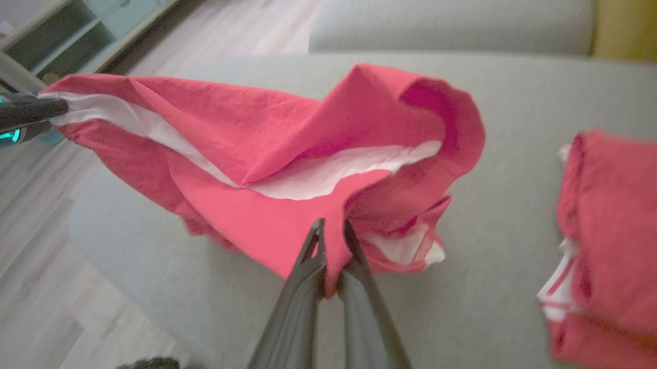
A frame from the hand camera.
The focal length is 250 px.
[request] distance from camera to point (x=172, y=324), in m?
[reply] 0.30 m.
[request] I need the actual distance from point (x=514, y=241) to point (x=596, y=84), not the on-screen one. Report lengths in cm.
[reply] 19 cm.
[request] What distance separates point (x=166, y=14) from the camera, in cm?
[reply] 215 cm.
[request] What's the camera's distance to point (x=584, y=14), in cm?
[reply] 37 cm.
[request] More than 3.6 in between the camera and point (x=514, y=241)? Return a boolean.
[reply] True
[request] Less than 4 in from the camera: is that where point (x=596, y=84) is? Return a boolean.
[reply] False
